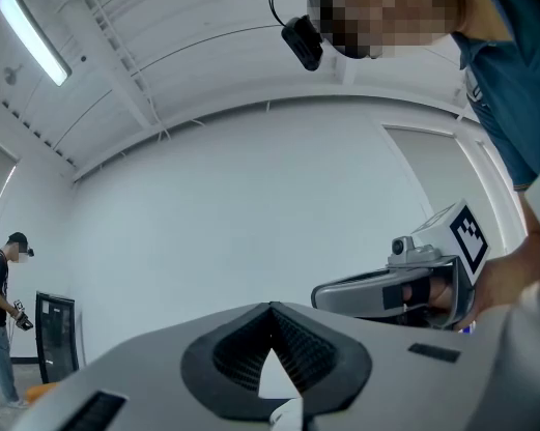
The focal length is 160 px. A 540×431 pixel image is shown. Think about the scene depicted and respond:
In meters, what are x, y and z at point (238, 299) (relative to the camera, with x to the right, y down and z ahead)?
(-0.147, 0.404, 0.681)

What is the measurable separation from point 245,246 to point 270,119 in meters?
1.065

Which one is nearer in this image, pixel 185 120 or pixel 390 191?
pixel 390 191

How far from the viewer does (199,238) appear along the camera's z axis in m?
0.847

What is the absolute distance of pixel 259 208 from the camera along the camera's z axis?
2.871 ft

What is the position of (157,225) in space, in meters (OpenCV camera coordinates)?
(-0.776, 0.063, 0.932)

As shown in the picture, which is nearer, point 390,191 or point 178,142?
point 390,191

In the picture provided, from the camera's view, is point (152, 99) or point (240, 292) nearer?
point (240, 292)

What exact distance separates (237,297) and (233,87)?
1.642 m

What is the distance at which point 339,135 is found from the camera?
1.050m

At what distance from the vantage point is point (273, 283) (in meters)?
0.699

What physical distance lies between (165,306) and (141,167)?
4.280 feet

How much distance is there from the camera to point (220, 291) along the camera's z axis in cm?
70.8

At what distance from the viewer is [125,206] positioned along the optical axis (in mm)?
1058

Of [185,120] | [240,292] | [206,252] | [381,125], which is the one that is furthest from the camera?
[185,120]

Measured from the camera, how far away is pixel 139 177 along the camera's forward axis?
1.174m

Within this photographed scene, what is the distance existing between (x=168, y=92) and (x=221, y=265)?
1604mm

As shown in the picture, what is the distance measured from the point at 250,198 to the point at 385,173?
879 mm

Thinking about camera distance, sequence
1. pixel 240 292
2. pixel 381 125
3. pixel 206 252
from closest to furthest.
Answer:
pixel 240 292, pixel 206 252, pixel 381 125

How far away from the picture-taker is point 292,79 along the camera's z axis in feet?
3.742

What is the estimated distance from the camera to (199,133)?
1.275 meters

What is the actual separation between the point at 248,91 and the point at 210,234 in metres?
1.227

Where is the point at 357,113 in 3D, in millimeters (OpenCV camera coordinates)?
(769, -906, 1154)
